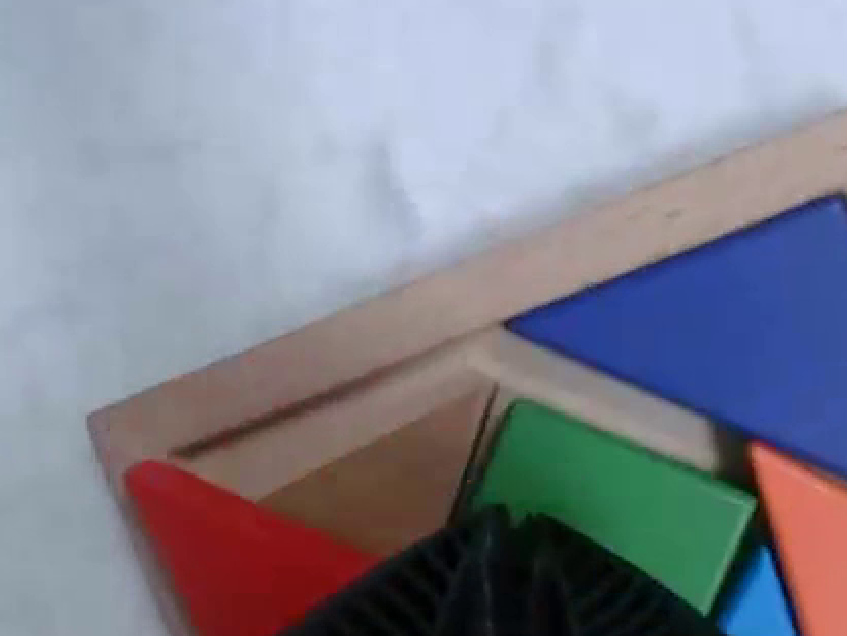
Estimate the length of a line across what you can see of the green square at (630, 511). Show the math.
Actual size ≈ 3.9 cm
Opposite edges: (489, 451), (736, 556)
Size in pixels = √((736 − 489)² + (556 − 451)²) = 268 px
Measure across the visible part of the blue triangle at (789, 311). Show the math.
Actual size ≈ 3.5 cm
Opposite edges: (736, 430), (840, 198)
Size in pixels = √((840 − 736)² + (430 − 198)²) = 254 px
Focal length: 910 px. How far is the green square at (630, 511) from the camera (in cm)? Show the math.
Depth = focal length × actual size ÷ size in pixels = 910 × 3.9 ÷ 268 = 13.2 cm
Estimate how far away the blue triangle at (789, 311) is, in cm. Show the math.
Depth = focal length × actual size ÷ size in pixels = 910 × 3.5 ÷ 254 = 12.5 cm
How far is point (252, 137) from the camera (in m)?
0.141
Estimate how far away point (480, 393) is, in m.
0.138
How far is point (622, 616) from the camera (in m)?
0.105
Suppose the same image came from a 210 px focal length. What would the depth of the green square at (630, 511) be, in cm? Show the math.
Depth = focal length × actual size ÷ size in pixels = 210 × 3.9 ÷ 268 = 3.1 cm
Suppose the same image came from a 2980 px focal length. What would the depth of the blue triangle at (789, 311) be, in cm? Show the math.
Depth = focal length × actual size ÷ size in pixels = 2980 × 3.5 ÷ 254 = 41.1 cm
